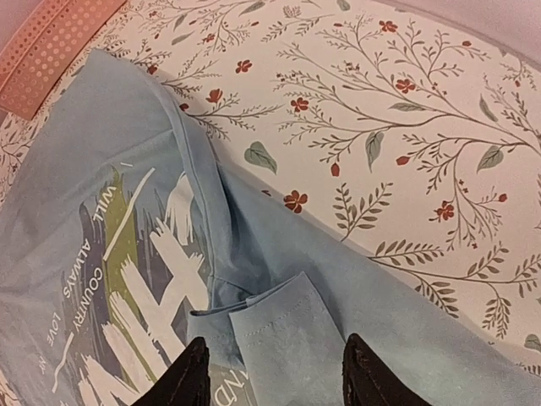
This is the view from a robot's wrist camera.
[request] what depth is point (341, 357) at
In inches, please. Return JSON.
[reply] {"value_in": 6.3}
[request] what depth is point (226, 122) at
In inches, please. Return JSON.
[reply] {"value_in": 9.3}
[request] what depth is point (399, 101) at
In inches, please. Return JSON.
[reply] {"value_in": 8.0}
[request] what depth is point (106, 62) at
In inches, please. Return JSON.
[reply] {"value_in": 12.6}
